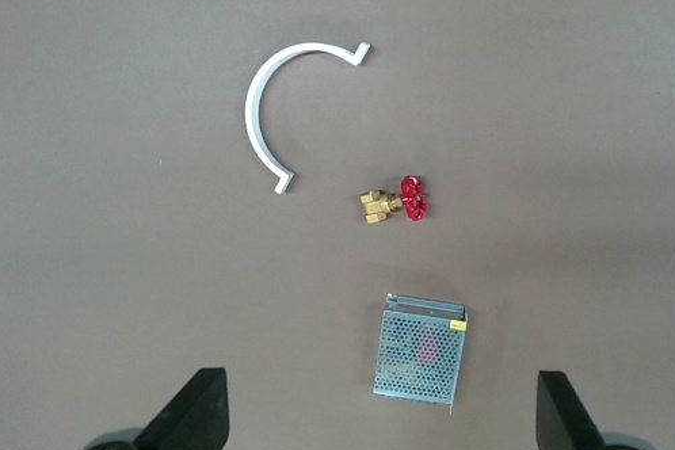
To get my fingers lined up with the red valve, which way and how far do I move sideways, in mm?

10 to the right

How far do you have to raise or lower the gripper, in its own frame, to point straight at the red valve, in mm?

30 up

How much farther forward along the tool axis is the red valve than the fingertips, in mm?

437

